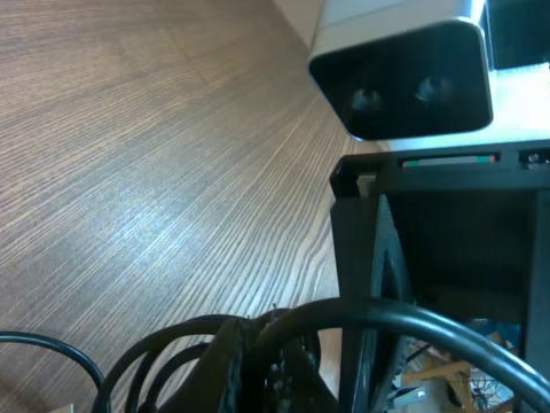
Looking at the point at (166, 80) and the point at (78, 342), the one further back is the point at (166, 80).
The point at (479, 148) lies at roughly 129mm from the camera.
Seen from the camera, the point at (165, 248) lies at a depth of 316mm.
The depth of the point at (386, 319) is 72mm.
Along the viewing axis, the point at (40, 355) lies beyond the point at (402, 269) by 67mm.
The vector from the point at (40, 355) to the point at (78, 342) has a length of 23mm.
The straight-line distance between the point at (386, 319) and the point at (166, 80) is 409mm.
